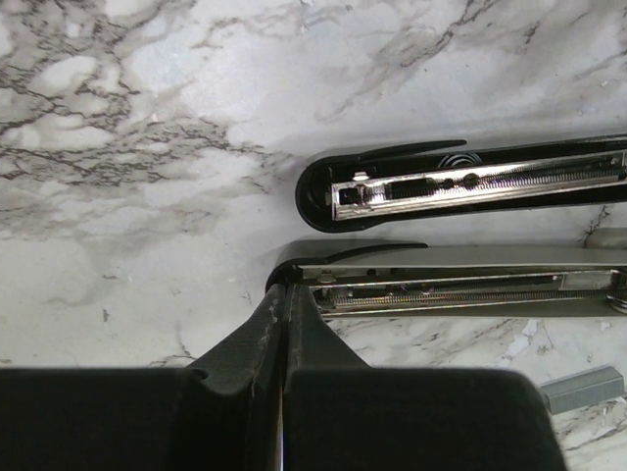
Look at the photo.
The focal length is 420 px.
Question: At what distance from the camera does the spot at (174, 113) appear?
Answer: About 16 centimetres.

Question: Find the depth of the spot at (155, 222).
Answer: About 17 centimetres.

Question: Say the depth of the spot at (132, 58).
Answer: About 15 centimetres.

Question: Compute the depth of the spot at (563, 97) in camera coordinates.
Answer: About 16 centimetres.

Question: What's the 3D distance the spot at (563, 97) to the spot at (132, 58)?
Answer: About 16 centimetres.

